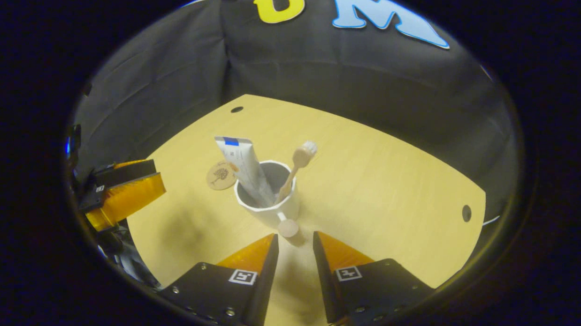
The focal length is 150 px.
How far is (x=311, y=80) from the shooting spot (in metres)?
0.534

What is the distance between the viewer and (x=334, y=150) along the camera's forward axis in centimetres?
35.0

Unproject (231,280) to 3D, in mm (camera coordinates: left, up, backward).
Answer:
(32, -70, -54)

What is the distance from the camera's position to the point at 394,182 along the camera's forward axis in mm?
253

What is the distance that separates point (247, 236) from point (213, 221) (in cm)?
8.6

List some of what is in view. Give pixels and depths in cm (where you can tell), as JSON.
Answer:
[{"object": "wooden desktop", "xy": [390, 189], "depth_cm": 24.5}, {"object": "white toothpaste tube", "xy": [245, 163]}, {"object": "wooden toothbrush", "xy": [297, 163]}, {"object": "white cup", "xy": [268, 205]}, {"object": "round coaster", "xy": [221, 175], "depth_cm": 34.8}]

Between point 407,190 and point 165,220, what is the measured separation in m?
0.555

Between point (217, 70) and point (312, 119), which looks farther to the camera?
point (217, 70)

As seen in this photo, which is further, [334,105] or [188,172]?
[334,105]

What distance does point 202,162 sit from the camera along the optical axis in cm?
39.8

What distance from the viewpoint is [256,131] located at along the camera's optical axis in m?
0.459

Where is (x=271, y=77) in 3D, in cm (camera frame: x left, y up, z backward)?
(9.2, 49.8, -66.8)

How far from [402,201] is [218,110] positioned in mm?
801

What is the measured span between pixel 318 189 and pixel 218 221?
0.206 metres

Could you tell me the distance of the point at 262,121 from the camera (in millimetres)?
501

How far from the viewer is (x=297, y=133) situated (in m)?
0.422

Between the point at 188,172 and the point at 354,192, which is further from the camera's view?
the point at 188,172

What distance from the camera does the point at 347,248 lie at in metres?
0.097
